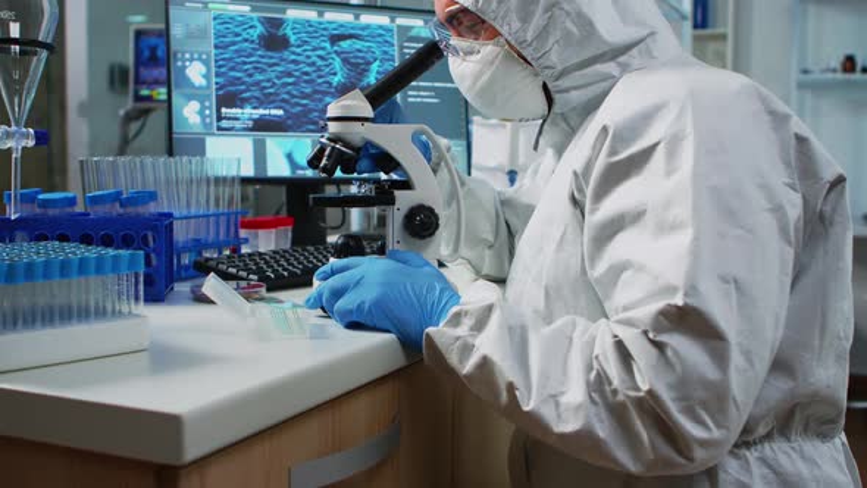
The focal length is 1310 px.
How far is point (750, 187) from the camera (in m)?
1.505
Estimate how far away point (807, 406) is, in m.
1.616
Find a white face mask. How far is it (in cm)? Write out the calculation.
Position in the image: (498, 81)
Endpoints: (451, 41), (545, 115)
Size in the image = √((545 − 451)² + (115 − 41)²) = 120 px
Actual size ≈ 17.7 cm
Depth = focal length × actual size ÷ size in the image = 1310 × 17.7 ÷ 120 = 193.2 cm
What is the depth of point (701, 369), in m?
1.454
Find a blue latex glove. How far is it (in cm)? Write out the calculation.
Position in the image: (385, 294)
Endpoints: (318, 287), (459, 302)
Size in the image = √((459 − 318)² + (302 − 287)²) = 142 px
Actual size ≈ 18.2 cm
Depth = focal length × actual size ÷ size in the image = 1310 × 18.2 ÷ 142 = 167.9 cm
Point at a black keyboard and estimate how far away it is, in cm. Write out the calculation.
Position in the image: (274, 265)
Endpoints: (197, 271), (376, 252)
Size in the image = √((376 − 197)² + (271 − 252)²) = 180 px
Actual size ≈ 27.0 cm
Depth = focal length × actual size ÷ size in the image = 1310 × 27.0 ÷ 180 = 196.5 cm
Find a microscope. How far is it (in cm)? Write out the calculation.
Position in the image: (398, 144)
Endpoints: (369, 88), (410, 250)
Size in the image = √((410 − 369)² + (250 − 88)²) = 167 px
Actual size ≈ 23.9 cm
Depth = focal length × actual size ÷ size in the image = 1310 × 23.9 ÷ 167 = 187.5 cm
